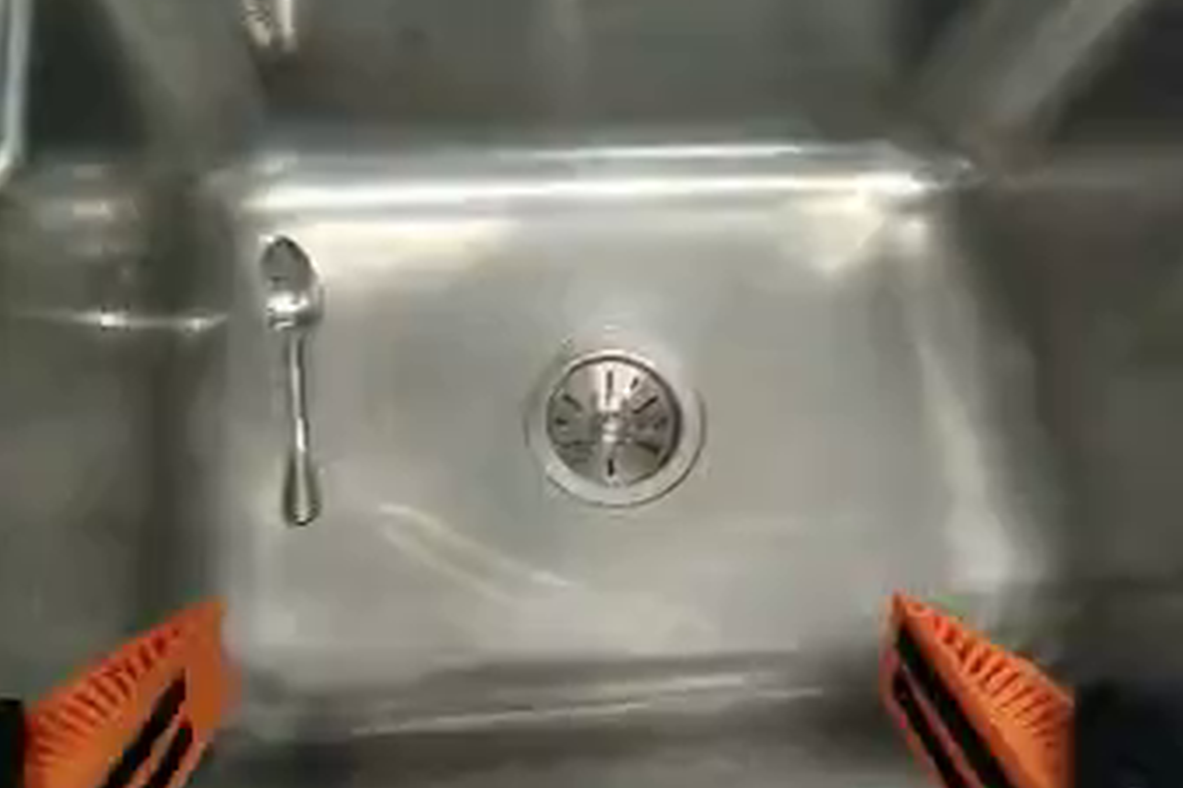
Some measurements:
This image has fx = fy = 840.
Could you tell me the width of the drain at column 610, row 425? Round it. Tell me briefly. The span of the drain at column 610, row 425 from edge to edge is 10 cm.
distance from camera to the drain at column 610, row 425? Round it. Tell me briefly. The drain at column 610, row 425 is at a depth of 52 cm.
